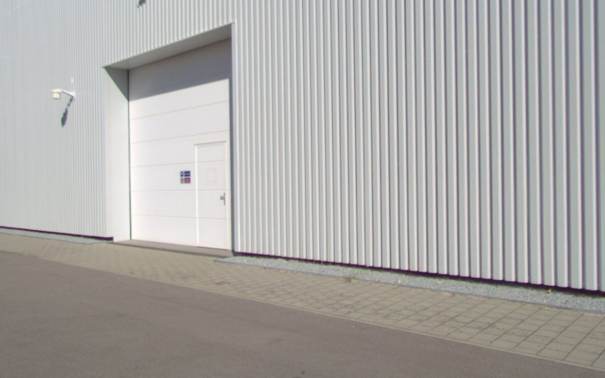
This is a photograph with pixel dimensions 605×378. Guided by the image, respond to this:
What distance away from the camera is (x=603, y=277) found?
18.3 ft

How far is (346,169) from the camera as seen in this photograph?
7.89 metres

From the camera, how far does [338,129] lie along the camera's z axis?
8.02m

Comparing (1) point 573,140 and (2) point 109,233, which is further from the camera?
(2) point 109,233

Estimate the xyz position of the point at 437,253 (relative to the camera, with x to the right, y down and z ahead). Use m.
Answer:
(1.81, 0.83, 6.89)

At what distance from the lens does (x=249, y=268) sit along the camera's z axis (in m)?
8.54

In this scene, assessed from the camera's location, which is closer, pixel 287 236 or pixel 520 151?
pixel 520 151

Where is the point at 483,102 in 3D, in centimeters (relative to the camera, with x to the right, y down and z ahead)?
(229, -107, 650)

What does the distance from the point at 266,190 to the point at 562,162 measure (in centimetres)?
484

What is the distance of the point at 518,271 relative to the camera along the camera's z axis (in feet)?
20.3

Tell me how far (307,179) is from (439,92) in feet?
8.69

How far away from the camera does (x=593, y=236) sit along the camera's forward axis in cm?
562

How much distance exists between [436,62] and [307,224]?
3.23 meters

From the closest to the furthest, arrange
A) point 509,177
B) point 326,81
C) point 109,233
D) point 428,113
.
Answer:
point 509,177
point 428,113
point 326,81
point 109,233

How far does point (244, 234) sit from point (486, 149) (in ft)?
15.6

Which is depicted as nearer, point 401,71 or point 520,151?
point 520,151

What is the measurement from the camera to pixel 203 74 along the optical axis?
11343 mm

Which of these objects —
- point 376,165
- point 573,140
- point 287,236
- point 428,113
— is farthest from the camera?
point 287,236

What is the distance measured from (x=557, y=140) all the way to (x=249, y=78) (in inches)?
212

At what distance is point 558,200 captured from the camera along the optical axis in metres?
5.88

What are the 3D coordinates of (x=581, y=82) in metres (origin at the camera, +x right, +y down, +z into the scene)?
(3.11, -1.15, 5.70)

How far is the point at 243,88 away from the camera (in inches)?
373

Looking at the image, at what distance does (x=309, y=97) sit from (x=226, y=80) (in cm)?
301
